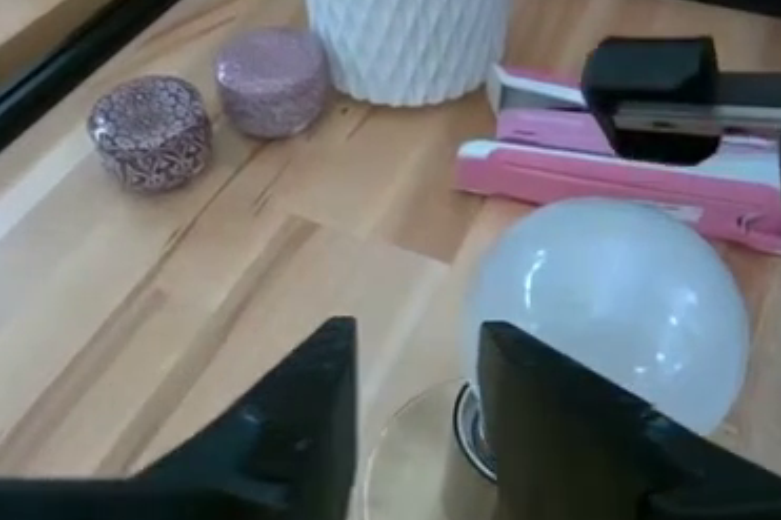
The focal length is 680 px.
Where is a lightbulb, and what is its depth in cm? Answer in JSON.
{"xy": [603, 276], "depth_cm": 13.3}
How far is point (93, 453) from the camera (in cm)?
27.6
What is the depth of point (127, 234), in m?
0.353
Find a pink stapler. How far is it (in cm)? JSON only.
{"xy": [546, 163], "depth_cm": 32.9}
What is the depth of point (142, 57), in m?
0.459
